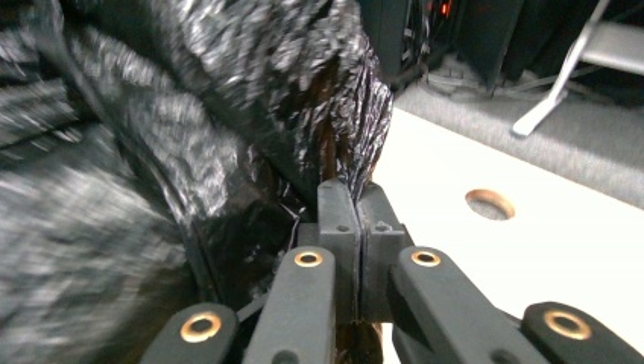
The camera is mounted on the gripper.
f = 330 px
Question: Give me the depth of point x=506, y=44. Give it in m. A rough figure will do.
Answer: 1.5 m

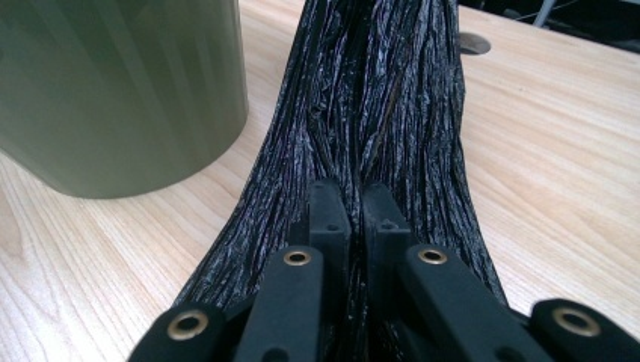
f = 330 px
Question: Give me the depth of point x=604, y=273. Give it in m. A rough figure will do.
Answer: 0.2 m

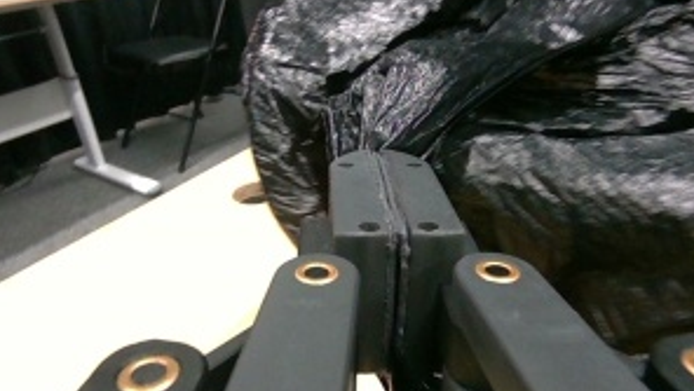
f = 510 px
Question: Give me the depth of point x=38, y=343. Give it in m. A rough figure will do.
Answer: 0.4 m

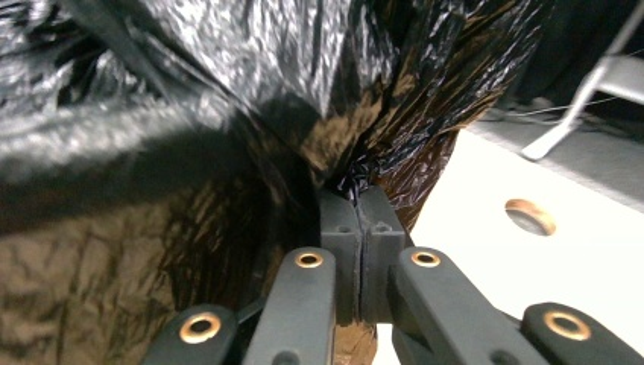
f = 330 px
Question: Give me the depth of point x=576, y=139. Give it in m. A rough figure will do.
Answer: 1.6 m

